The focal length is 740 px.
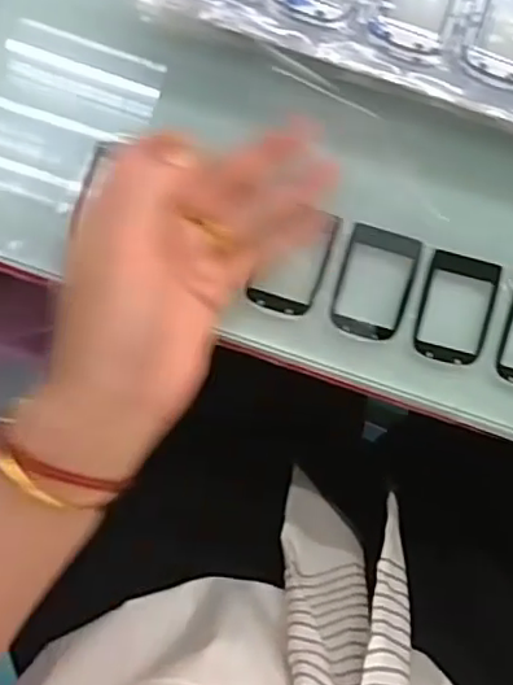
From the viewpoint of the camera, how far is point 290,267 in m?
0.35

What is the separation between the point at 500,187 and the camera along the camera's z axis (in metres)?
0.33

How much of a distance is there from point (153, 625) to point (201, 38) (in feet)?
0.91

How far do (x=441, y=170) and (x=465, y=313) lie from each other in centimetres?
6.9

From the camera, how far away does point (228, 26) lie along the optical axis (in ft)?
0.97

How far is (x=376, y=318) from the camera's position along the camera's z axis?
346mm

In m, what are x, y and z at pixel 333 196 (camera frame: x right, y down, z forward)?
(0.037, -0.068, 0.332)

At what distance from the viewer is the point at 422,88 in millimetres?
295

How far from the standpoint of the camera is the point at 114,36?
0.37 metres

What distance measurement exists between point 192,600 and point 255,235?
0.625 ft

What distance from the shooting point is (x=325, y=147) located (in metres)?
0.32

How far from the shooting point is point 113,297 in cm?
28.1

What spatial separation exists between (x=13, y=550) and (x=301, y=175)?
209mm

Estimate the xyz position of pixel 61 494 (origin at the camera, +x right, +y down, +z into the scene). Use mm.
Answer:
(-73, 57, 309)

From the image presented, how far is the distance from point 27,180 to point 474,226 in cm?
21.7

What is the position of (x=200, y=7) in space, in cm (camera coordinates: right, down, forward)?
(-2.2, -13.7, 29.7)

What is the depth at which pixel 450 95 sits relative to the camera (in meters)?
0.29
